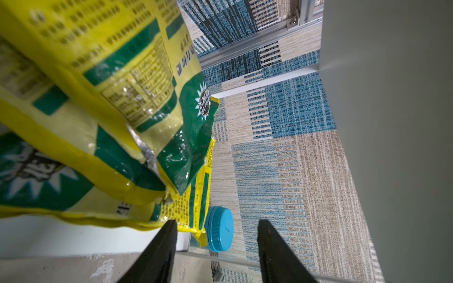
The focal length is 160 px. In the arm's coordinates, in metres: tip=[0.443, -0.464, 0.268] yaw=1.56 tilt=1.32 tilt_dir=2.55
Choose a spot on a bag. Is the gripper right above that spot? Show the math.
Bag: pixel (114, 51)
Where the gripper would land: (137, 227)
Gap right in the image ≈ -0.079 m
Gap up in the image ≈ 0.056 m
Image right, in the arm's axes = (cos(yaw), sin(yaw)) = (cos(1.56), sin(1.56)) = (0.011, 1.000)
Image up, in the arm's axes = (-sin(yaw), cos(yaw)) = (-1.000, 0.011)
Move = gap right * image right + gap up * image up = -0.079 * (0.011, 1.000) + 0.056 * (-1.000, 0.011) = (-0.057, -0.078) m
New position = tip + move = (0.443, -0.464) + (-0.057, -0.078) = (0.386, -0.542) m
Distance to move = sqrt((-0.057)^2 + (-0.078)^2) = 0.097 m
Lined up (within 0.02 m)? 0.097 >= 0.02, so no
